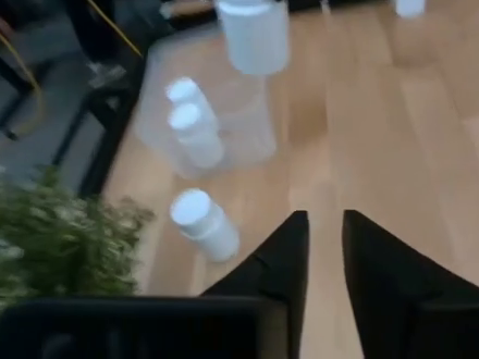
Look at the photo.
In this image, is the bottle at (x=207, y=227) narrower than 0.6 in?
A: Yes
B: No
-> B: No
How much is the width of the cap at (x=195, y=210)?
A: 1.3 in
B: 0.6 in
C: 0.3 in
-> A: 1.3 in
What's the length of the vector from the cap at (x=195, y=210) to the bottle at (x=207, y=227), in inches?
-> 0.7 in
